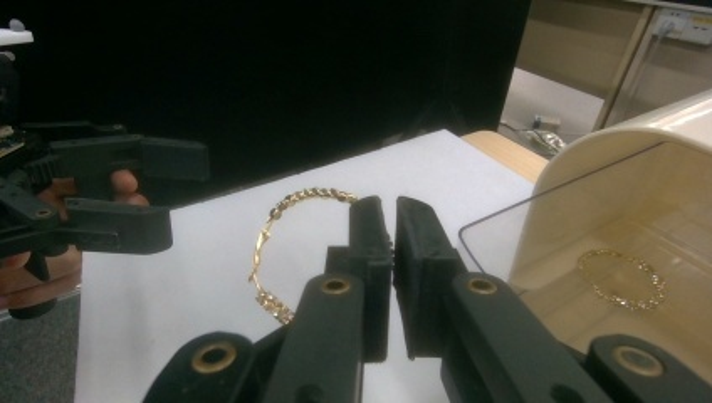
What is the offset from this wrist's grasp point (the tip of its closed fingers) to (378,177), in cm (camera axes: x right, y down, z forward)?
(2.1, -3.8, 36.2)

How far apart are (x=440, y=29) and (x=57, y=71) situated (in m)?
1.041

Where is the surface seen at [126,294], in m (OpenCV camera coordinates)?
(-0.209, 0.085, 0.332)

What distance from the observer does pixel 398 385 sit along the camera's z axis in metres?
0.264

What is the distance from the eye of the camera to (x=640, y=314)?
28.1cm

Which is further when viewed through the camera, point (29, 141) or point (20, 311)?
point (20, 311)

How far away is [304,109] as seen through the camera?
41.52 inches

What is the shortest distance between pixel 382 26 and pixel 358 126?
308mm

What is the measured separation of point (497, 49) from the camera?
1.265m

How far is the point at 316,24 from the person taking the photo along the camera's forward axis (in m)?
0.950

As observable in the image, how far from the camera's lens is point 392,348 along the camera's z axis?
0.946 ft

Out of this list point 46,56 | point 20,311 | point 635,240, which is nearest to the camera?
point 20,311

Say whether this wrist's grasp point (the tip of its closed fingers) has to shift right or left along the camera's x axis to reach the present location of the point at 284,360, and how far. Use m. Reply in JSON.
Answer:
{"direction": "left", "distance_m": 0.019}

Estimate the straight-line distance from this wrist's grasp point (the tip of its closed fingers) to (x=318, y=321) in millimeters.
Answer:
57

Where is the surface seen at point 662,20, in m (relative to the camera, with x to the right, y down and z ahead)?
(1.061, -0.624, 1.254)

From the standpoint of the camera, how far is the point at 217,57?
856mm

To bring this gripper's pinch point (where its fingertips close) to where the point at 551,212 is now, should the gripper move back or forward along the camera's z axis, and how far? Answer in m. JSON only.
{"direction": "forward", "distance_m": 0.072}

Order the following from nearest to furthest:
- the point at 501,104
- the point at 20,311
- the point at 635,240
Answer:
the point at 20,311 < the point at 635,240 < the point at 501,104

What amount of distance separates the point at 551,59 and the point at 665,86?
46.5 centimetres

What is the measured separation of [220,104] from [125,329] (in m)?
0.719

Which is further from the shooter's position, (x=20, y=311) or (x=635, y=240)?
(x=635, y=240)

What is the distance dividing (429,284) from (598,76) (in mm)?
1804

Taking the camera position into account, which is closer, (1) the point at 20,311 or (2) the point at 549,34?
(1) the point at 20,311

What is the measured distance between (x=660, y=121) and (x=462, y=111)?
1379 mm

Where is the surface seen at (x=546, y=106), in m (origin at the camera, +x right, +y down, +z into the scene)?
(1.086, -0.539, 2.062)

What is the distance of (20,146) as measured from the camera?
193 mm

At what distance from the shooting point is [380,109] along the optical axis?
1.217 meters
